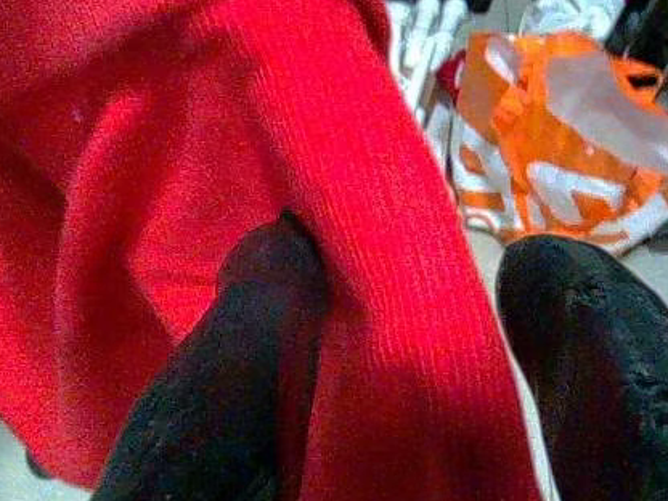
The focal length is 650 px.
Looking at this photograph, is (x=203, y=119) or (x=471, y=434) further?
(x=203, y=119)

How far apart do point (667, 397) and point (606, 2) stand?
1.129 m

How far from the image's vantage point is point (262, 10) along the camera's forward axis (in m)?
0.086

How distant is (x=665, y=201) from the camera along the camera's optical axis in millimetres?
784

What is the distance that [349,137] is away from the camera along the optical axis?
8.6cm

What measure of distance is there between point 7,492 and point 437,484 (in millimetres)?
857

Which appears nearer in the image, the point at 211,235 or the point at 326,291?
the point at 326,291

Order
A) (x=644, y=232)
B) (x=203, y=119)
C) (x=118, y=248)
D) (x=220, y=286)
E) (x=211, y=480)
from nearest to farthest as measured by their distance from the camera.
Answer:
(x=211, y=480) < (x=220, y=286) < (x=203, y=119) < (x=118, y=248) < (x=644, y=232)

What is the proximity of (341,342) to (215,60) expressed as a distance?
0.045 metres

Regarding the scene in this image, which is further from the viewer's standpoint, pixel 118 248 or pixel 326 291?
pixel 118 248

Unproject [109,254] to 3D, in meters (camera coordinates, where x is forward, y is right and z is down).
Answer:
(0.133, -0.045, 0.001)

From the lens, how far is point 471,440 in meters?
0.085

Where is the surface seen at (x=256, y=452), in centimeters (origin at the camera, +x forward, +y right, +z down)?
(6.3, -0.7, 1.9)

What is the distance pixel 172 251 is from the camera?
126 mm

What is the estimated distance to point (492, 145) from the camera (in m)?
0.862

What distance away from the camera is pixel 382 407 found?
90 mm

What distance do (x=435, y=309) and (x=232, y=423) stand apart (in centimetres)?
3.4

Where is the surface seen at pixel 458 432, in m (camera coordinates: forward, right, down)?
(0.085, 0.016, 0.024)

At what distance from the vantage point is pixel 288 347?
73mm

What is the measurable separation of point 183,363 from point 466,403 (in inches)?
1.47

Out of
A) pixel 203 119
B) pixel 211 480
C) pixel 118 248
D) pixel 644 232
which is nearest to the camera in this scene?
pixel 211 480

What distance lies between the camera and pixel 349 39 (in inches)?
3.45

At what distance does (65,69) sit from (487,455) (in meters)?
0.090
